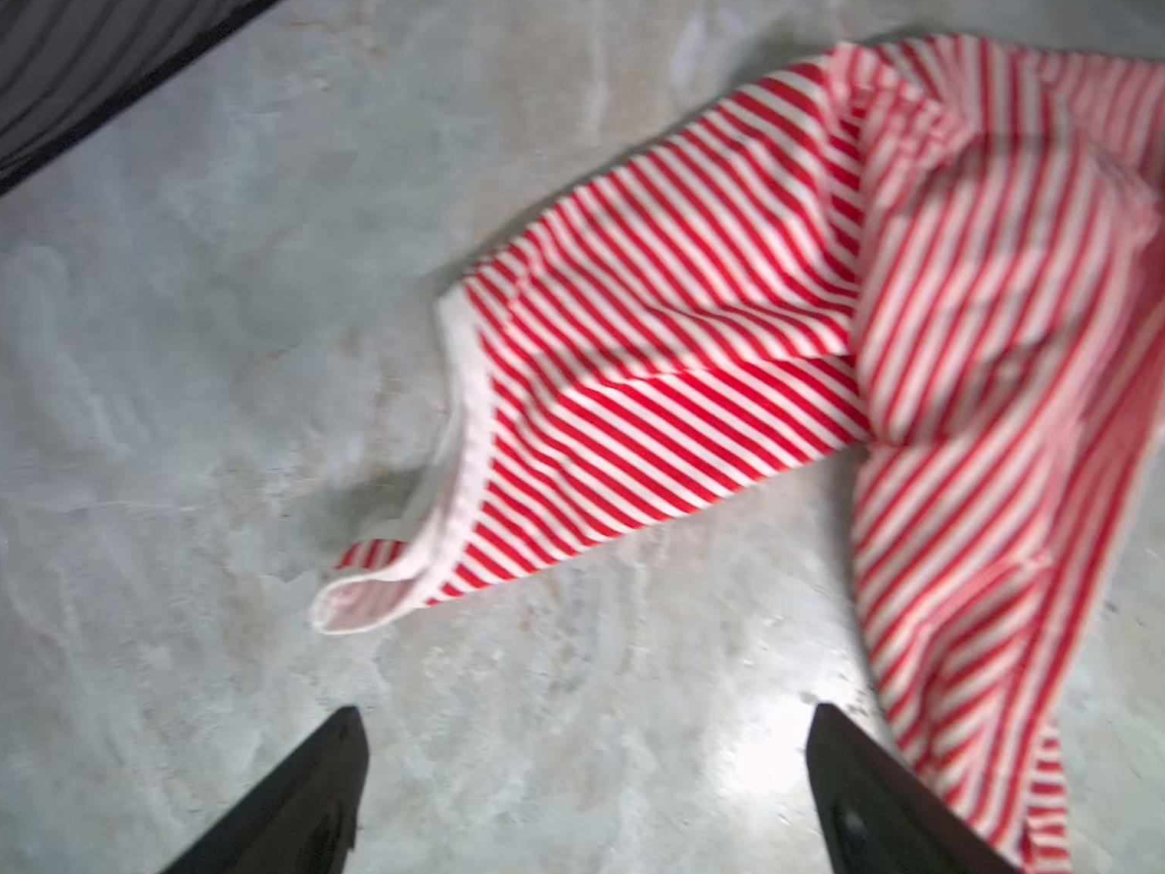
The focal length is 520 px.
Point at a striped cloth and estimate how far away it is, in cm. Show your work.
Position in the image: (936, 254)
Endpoints: (509, 243), (1147, 463)
Apparent size = √((1147 − 509)² + (463 − 243)²) = 675 px
Real size ≈ 28.4 cm
Depth = focal length × real size / apparent size = 520 × 28.4 / 675 = 21.9 cm
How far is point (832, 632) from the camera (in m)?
0.245
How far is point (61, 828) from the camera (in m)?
0.266
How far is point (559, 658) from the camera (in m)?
0.252
